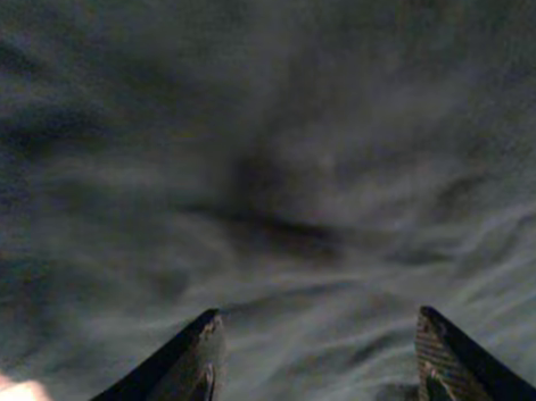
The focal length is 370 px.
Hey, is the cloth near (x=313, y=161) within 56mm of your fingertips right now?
yes
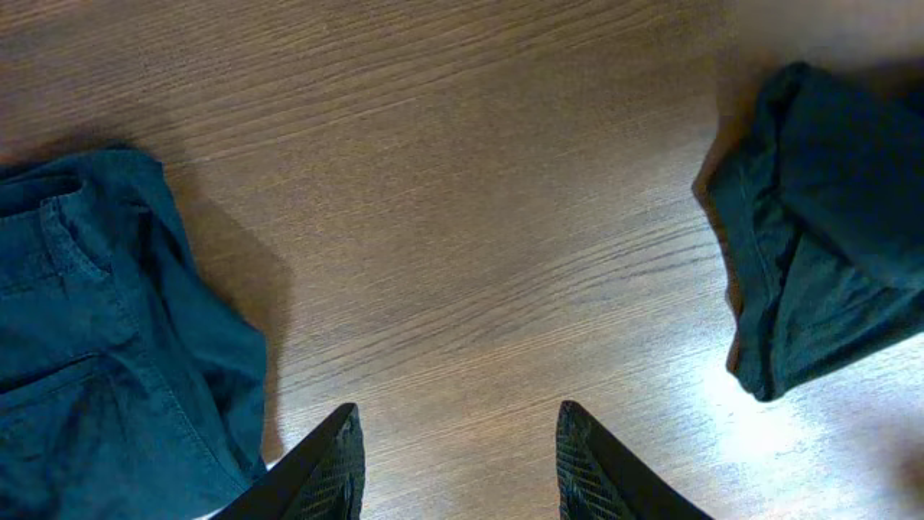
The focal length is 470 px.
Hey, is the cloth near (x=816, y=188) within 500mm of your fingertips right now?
yes
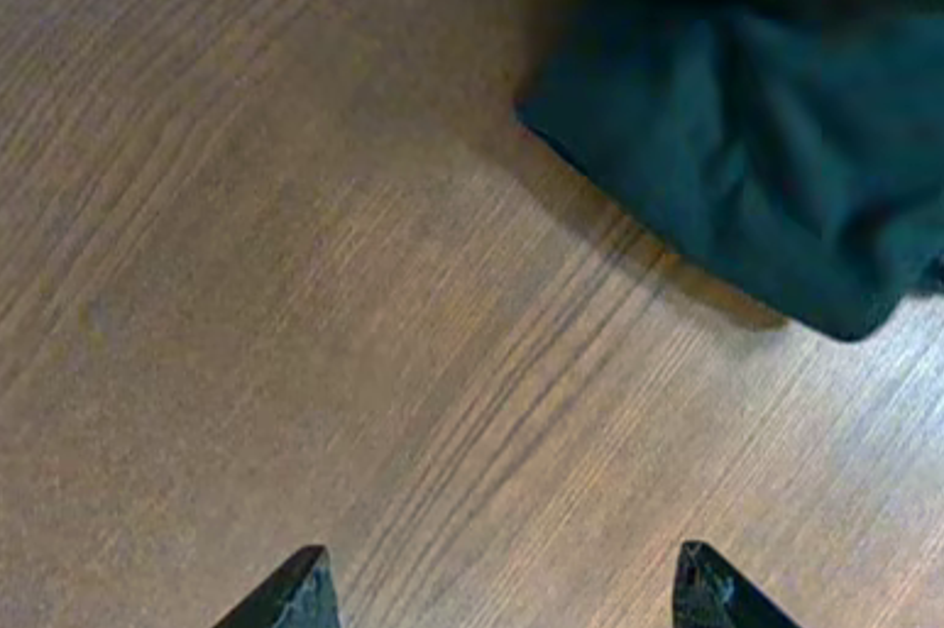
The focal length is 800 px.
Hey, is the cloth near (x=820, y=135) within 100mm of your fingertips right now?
no
